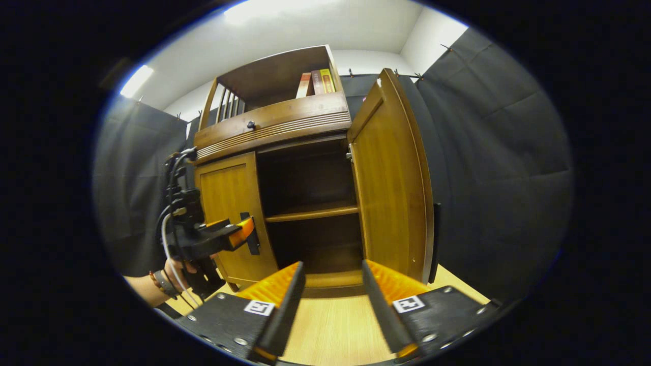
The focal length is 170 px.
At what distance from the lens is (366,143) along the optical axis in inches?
10.49

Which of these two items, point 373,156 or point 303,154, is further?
point 303,154

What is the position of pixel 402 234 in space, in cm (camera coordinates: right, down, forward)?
(9.1, 6.4, 17.4)

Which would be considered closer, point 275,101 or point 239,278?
point 239,278

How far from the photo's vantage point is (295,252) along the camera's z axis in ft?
2.528

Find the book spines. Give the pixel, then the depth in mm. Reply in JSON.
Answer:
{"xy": [316, 82], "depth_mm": 572}

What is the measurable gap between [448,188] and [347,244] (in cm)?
76.6

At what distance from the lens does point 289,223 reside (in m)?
0.818

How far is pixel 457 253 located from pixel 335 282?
101.5cm

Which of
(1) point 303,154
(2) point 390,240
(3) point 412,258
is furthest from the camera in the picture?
(1) point 303,154

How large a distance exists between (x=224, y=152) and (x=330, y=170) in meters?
0.499

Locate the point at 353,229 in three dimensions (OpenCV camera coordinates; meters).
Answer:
(0.134, 0.239, 0.787)

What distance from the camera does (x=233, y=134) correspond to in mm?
433

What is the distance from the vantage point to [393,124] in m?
0.153

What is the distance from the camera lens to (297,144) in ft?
1.413

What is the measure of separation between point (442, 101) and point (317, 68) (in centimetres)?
86.1

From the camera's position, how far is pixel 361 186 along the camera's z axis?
374 millimetres

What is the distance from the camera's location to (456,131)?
29.17 inches
